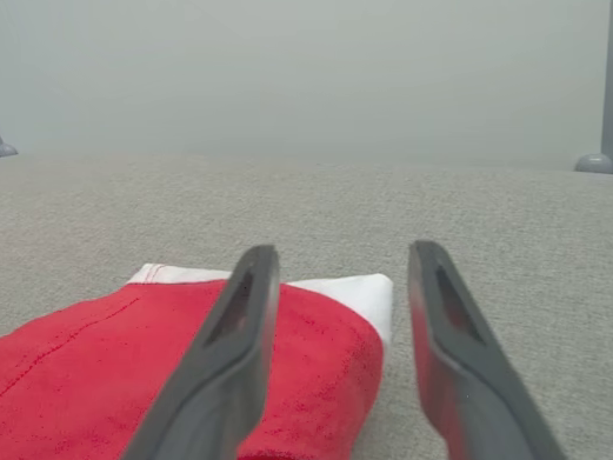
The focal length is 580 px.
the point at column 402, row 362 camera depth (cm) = 24
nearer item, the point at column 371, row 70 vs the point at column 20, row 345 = point at column 20, row 345
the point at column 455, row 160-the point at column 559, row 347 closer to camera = point at column 559, row 347
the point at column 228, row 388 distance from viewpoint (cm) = 8
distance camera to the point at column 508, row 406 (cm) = 8
